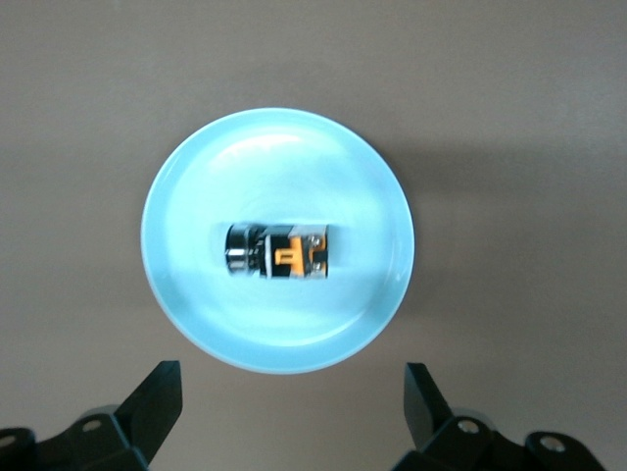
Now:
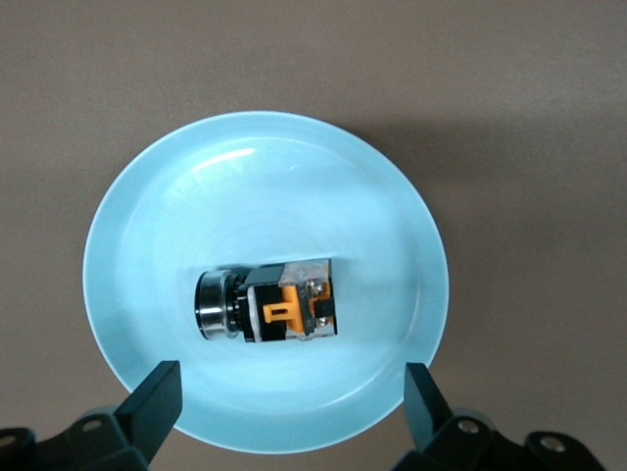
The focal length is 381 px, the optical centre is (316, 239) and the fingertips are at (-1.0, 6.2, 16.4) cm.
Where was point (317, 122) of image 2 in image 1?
[328, 120]
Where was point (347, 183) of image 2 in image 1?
[347, 169]
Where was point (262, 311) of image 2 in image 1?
[274, 255]
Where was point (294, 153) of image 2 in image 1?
[309, 142]
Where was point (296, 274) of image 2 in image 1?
[301, 231]
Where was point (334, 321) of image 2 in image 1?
[326, 268]
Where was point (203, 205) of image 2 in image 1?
[237, 174]
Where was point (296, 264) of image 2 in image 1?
[302, 226]
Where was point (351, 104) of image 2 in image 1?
[355, 110]
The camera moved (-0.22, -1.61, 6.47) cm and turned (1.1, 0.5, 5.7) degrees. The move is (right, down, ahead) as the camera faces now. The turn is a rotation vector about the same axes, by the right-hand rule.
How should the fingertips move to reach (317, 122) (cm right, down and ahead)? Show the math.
Same point in image 1: (328, 120)
Lens distortion: small
Corrected for the turn = (328, 120) rotated by (-1.1, -0.5, -5.7) degrees = (313, 128)
Shift in y = 128 − 122 = 6 px, too small to triangulate
Estimated depth ≈ 17.2 cm
Right of the camera = (x − centre x) × depth ÷ focal length = (317 − 316) × 17.2 ÷ 381 = 0.0 cm
Down from the camera = (y − centre y) × depth ÷ focal length = (122 − 239) × 17.2 ÷ 381 = -5.3 cm
From the fingertips = (right, down, depth) − fingertips = (0.0, -5.3, 17.2) − (-1.0, 6.2, 16.4) = (1.0, -11.5, 0.8) cm
Between the fingers? no
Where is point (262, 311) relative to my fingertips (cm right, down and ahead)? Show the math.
Same point in image 1: (274, 255)
Lens distortion: small
Corrected for the turn = (274, 255) rotated by (-1.1, -0.5, -5.7) degrees = (273, 267)
Shift in y = 267 − 311 = -44 px
Pixels from centre = 267 − 239 = 28 px
Depth = (focal length × move down − pixels from centre × move ahead) ÷ shift = (381 × (-1.61) − 28 × 6.47) ÷ (-44) = (-613.41 − 181.16) ÷ (-44) = -794.57 ÷ (-44) = 18.1 cm
Right of the camera = (x − centre x) × depth ÷ focal length = (262 − 316) × 18.1 ÷ 381 = -2.6 cm
Down from the camera = (y − centre y) × depth ÷ focal length = (311 − 239) × 18.1 ÷ 381 = 3.4 cm
From the fingertips = (right, down, depth) − fingertips = (-2.6, 3.4, 18.1) − (-1.0, 6.2, 16.4) = (-1.6, -2.8, 1.7) cm
Between the fingers? no
